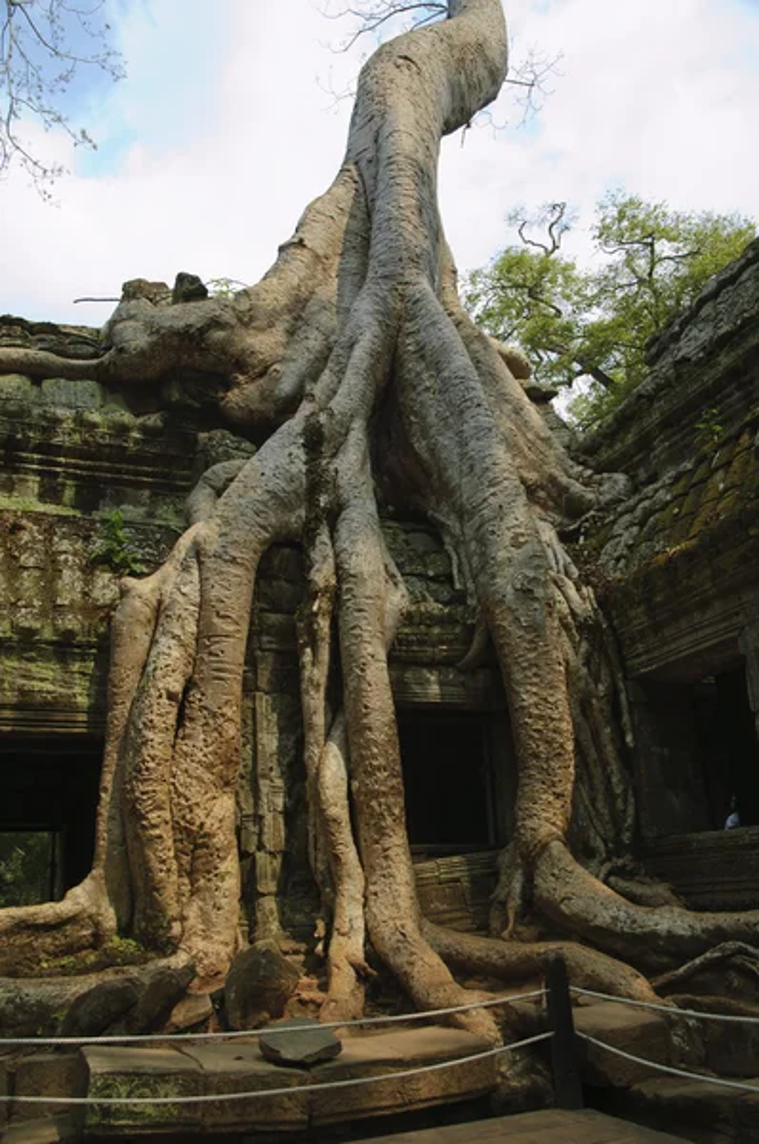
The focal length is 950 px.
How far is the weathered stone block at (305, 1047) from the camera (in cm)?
269.1
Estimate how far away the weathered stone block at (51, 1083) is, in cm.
282.4
